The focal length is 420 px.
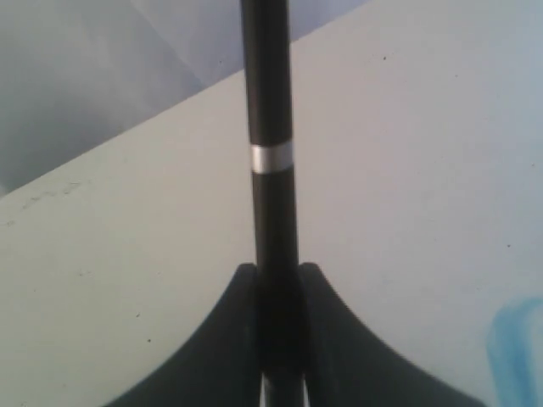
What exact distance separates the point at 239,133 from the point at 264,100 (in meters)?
0.281

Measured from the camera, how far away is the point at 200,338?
81 millimetres

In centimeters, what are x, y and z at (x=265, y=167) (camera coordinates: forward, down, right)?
(9.1, -0.4, -0.1)

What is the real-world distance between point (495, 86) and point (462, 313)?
0.158 meters

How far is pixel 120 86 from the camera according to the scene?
0.474 metres

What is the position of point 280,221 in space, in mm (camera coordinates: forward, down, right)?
(94, 8, 2)

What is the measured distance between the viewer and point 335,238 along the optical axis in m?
0.289

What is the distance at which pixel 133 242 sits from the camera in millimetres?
358

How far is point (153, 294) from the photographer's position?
0.327 m

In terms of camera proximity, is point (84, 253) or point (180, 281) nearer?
point (180, 281)

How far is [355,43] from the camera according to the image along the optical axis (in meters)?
0.360

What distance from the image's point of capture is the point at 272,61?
0.278ft

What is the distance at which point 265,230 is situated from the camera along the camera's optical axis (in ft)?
0.310

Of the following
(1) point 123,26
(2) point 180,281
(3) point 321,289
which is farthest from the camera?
(1) point 123,26

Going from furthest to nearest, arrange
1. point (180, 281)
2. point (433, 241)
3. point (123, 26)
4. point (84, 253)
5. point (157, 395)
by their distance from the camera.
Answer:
point (123, 26) > point (84, 253) > point (180, 281) > point (433, 241) > point (157, 395)

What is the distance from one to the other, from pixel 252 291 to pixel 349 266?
0.618 feet

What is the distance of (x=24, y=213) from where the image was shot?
0.431 m

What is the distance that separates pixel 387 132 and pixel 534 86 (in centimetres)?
9.8

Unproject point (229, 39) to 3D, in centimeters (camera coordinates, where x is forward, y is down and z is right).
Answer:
(46.2, -16.1, -4.5)

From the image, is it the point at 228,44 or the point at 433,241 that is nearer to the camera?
the point at 433,241

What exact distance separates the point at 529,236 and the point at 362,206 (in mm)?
99

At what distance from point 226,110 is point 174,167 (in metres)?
0.070

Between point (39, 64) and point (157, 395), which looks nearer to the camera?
point (157, 395)
